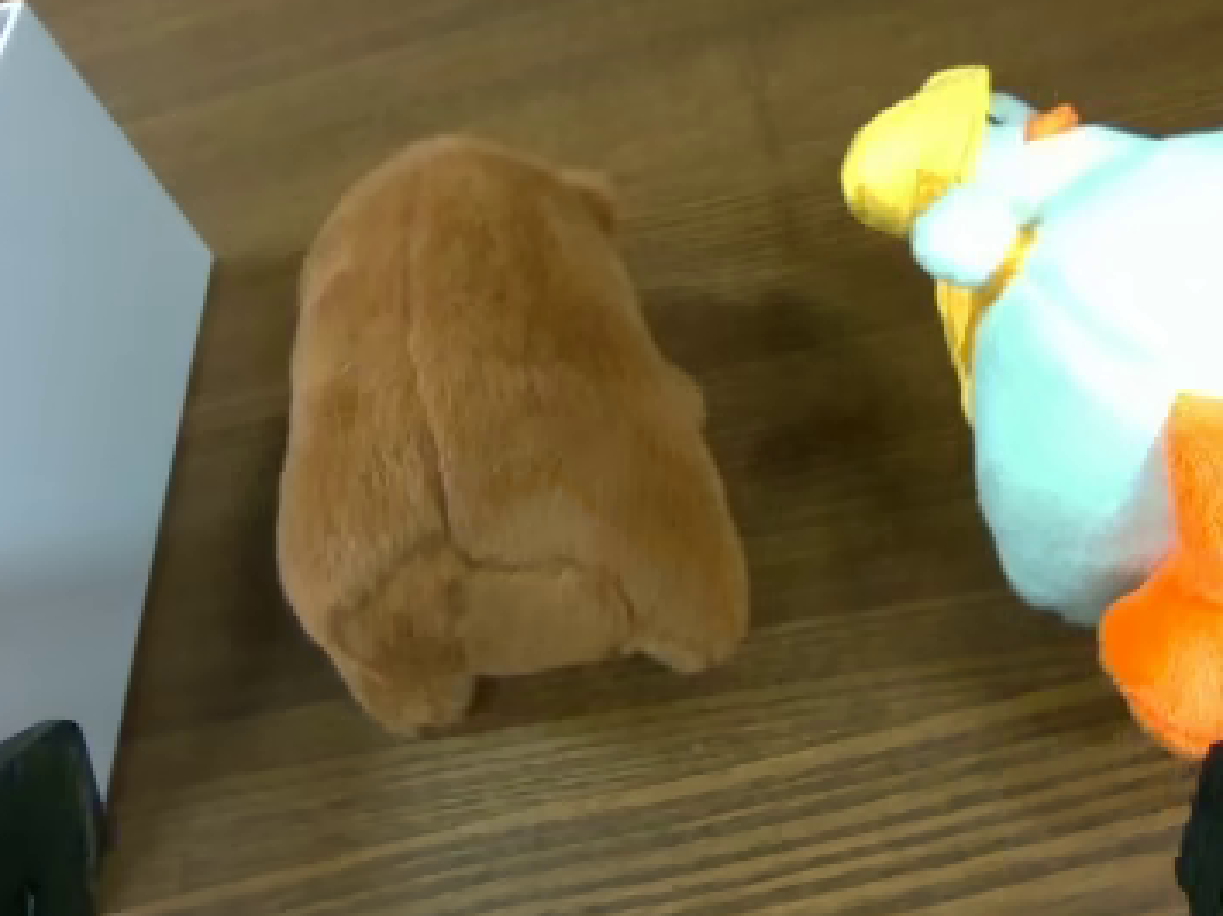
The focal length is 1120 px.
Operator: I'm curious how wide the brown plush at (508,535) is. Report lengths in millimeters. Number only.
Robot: 71
